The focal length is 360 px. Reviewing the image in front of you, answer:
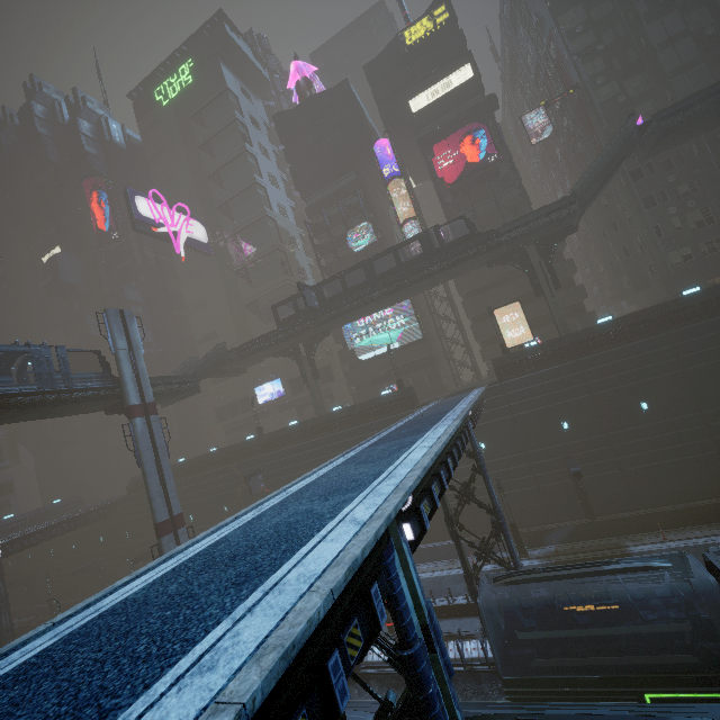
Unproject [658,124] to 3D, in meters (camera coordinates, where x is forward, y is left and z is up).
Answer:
(26.52, -22.00, 17.36)

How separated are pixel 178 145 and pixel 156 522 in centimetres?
6612

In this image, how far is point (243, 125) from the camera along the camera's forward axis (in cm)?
6194

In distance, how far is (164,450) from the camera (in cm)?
2869

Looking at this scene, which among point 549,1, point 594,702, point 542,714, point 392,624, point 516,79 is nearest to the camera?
point 542,714

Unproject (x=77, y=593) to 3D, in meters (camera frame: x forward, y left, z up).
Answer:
(52.50, 41.26, -34.04)

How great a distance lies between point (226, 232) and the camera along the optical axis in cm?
6088

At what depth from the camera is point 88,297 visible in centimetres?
7188

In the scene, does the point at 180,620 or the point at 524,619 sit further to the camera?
the point at 524,619

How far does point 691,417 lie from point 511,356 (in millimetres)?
12677

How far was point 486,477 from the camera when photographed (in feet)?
60.9

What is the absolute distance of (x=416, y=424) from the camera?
16.7m

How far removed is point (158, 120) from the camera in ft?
221

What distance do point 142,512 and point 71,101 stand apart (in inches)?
3364

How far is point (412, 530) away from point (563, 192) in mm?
64088

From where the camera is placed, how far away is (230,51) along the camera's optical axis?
63125mm

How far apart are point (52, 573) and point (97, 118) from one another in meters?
83.9

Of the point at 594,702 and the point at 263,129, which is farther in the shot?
the point at 263,129

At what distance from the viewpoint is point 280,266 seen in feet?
189

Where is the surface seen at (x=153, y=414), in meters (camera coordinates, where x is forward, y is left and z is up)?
(28.83, 16.53, -4.37)

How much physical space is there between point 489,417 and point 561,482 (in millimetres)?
7245

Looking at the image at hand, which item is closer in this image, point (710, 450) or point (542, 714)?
point (542, 714)

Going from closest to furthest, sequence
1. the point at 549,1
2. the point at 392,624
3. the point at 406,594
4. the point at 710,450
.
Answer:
1. the point at 406,594
2. the point at 392,624
3. the point at 710,450
4. the point at 549,1
